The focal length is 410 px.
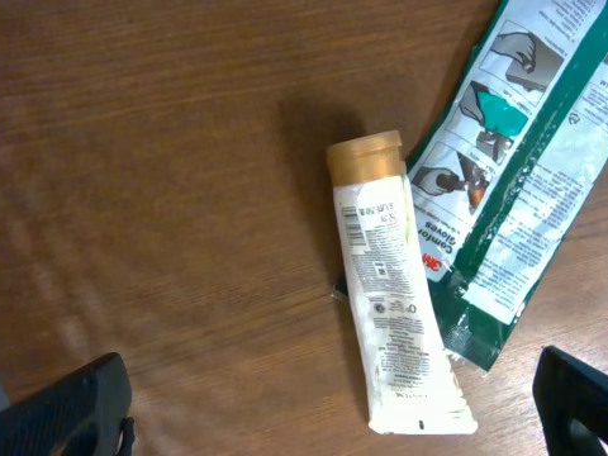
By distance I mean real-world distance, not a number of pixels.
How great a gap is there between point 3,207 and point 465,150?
30.3cm

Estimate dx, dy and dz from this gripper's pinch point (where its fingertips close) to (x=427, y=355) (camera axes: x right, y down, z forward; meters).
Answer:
(0.073, 0.048, 0.164)

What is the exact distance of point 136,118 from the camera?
0.273 metres

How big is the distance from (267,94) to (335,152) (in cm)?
6.9

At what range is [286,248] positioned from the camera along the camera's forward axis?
0.289m

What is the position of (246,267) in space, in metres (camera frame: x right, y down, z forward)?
(-0.039, 0.028, 0.288)

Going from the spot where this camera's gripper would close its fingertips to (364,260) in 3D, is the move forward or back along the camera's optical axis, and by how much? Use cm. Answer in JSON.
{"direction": "forward", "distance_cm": 15.1}

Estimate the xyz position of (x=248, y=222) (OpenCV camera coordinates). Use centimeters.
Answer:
(-3.7, -0.4, 28.5)

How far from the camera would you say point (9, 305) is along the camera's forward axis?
277 millimetres

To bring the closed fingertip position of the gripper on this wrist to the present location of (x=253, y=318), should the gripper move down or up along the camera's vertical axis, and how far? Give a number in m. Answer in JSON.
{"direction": "down", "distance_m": 0.029}

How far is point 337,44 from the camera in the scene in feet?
0.915

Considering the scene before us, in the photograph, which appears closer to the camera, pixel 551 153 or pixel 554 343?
pixel 551 153

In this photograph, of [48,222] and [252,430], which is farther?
[252,430]

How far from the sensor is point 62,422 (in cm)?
7.6

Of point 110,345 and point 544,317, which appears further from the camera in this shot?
point 544,317

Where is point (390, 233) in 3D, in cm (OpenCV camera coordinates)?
(5.2, 0.3, 24.3)

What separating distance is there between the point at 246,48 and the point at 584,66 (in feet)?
0.779

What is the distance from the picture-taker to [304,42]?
277mm

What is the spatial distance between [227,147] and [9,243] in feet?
0.492

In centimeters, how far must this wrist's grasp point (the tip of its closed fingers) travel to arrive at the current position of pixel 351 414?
23.7

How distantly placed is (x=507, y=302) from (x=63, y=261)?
0.310m

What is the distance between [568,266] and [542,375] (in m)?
0.270

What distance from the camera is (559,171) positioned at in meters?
0.288

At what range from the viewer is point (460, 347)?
0.304 metres

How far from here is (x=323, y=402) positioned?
0.302m
